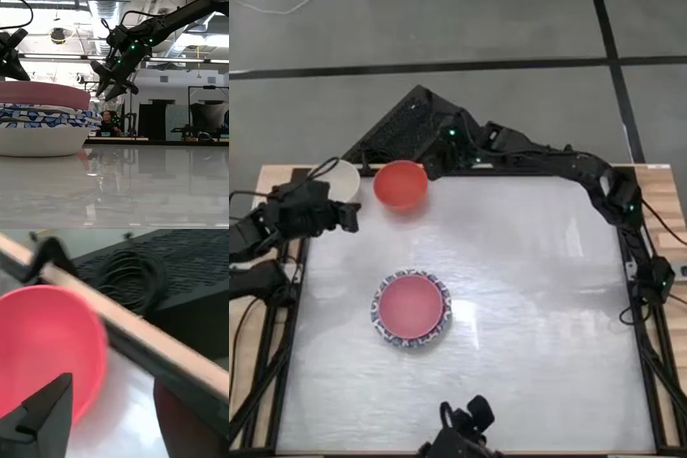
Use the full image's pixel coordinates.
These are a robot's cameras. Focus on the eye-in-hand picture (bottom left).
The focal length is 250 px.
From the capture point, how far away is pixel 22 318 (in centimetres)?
26.0

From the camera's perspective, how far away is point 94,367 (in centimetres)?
23.0

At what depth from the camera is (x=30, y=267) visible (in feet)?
1.037

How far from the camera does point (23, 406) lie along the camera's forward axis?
0.072m

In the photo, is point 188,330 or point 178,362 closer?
point 178,362

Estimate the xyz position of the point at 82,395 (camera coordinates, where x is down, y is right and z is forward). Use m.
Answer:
(0.049, -0.030, 0.238)

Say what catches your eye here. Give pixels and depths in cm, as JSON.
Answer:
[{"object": "black perforated box", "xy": [227, 270], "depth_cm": 59.0}]

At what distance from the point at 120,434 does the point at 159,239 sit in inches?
22.25

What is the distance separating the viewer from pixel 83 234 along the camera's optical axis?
1.469 m

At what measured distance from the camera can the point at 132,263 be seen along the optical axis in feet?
2.051

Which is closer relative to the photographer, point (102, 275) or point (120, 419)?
point (120, 419)

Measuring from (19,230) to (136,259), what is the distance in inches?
51.34

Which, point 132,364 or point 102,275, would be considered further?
point 102,275

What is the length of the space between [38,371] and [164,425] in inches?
8.05

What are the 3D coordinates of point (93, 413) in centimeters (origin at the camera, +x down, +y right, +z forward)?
(7.4, -2.2, 26.7)

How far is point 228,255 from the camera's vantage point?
605 mm

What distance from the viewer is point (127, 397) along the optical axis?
26.9 centimetres

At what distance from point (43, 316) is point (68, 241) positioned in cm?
134.8
